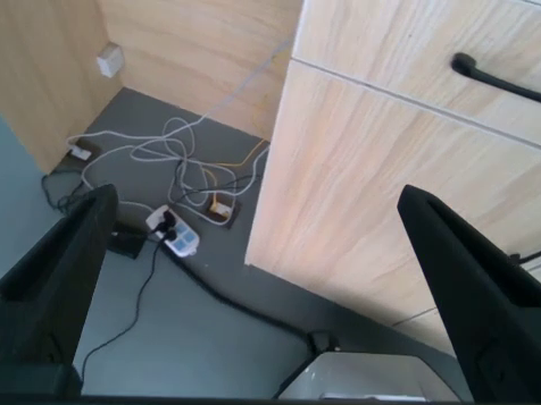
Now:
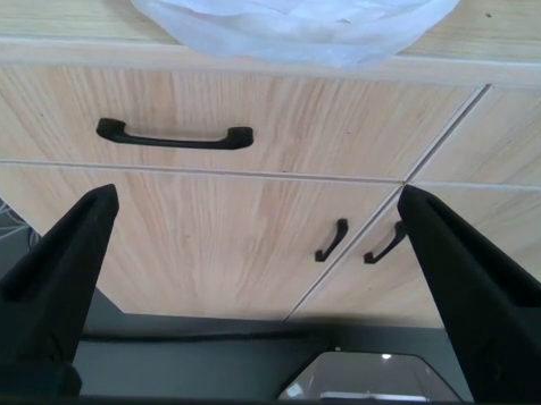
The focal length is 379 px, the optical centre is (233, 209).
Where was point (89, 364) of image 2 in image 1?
[199, 295]
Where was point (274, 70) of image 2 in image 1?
out of view
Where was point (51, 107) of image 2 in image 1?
[429, 30]
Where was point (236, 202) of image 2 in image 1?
[491, 173]
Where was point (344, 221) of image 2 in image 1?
out of view
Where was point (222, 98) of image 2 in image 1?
out of view
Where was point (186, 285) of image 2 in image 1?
[339, 250]
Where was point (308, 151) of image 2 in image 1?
out of view
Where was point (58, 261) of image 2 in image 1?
on the gripper
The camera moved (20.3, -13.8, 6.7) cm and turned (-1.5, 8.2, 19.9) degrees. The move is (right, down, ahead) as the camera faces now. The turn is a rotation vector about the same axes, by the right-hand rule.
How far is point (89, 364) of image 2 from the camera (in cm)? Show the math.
Same point in image 1: (199, 295)
Lens distortion: small
Corrected for the turn = (199, 295) rotated by (1.5, -8.2, -19.9) degrees = (175, 302)
Disparity in x = 175 - 89 = 86 px
Pixels from centre = 175 - 233 = -58 px
Depth = (focal length * move right - pixels from centre * move ahead) / disparity = (379 * 20.3 - (-58) * 6.7) / 86 = (7693.7 - (-388.6)) / 86 = 8082.3 / 86 = 94.0 cm
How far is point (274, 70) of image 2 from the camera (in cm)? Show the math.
Same point in image 1: out of view, so can't triangulate
Depth by eye ~ 25.5 cm
